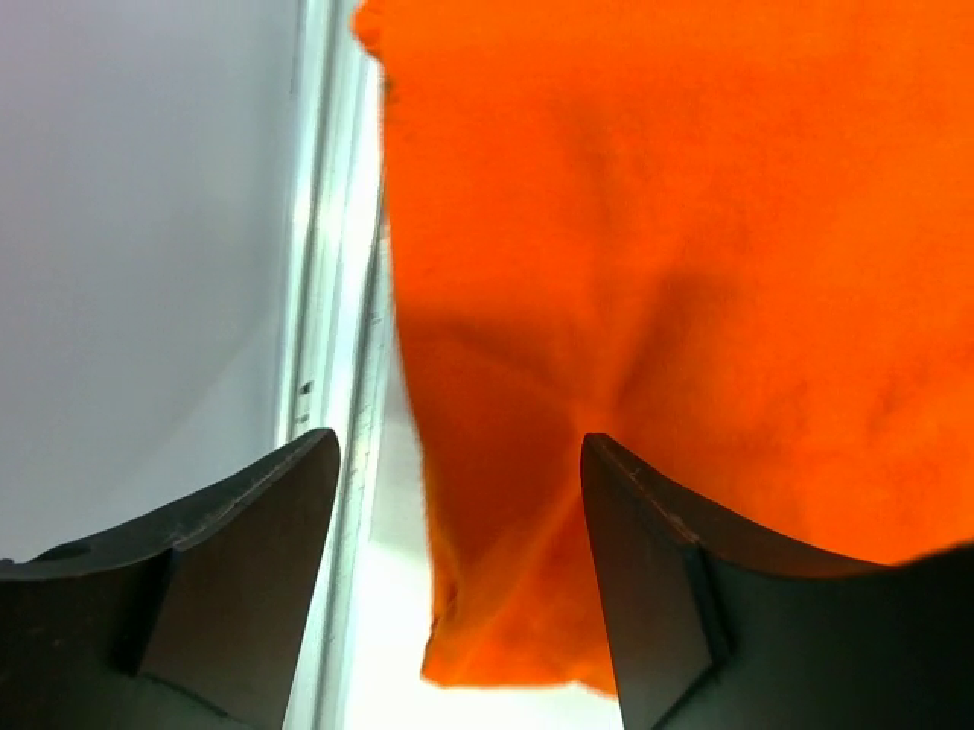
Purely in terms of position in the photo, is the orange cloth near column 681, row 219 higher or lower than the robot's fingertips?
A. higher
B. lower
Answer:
A. higher
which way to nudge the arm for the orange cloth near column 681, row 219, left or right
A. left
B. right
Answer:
B. right
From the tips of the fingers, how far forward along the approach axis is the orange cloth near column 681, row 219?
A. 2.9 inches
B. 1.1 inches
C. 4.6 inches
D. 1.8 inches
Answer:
D. 1.8 inches
